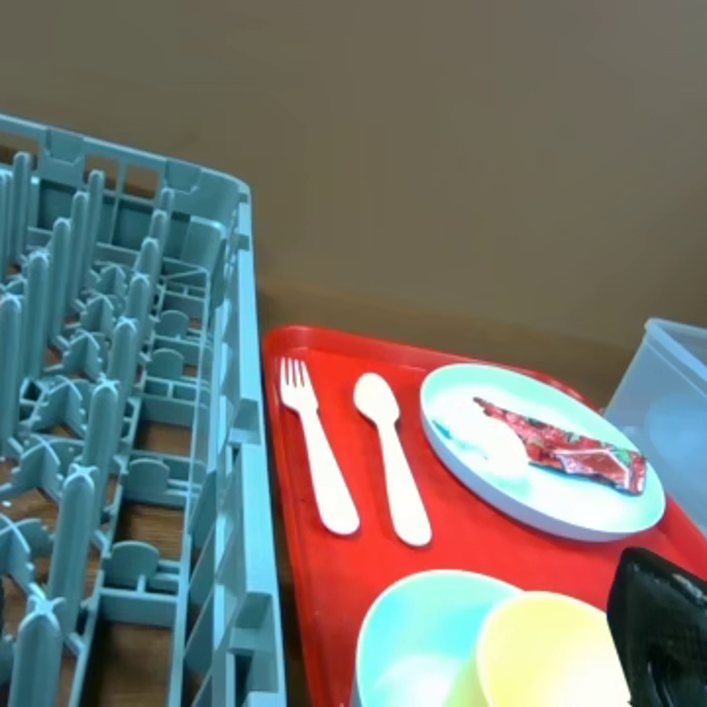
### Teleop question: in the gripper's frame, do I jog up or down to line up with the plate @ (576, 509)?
Down

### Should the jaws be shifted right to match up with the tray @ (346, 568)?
Yes

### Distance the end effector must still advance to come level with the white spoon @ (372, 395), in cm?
33.2 centimetres

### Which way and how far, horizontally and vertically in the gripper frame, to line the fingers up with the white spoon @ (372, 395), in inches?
1.9 inches to the right; 6.2 inches down

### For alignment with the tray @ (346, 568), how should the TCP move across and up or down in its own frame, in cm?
2.1 centimetres to the right; 17.0 centimetres down

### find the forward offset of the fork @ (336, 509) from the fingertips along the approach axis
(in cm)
20.9 centimetres

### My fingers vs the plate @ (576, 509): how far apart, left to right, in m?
0.181 metres to the right

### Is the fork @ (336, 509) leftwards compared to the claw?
No

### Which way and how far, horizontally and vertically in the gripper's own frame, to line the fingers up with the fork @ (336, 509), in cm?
1.7 centimetres to the right; 16.0 centimetres down

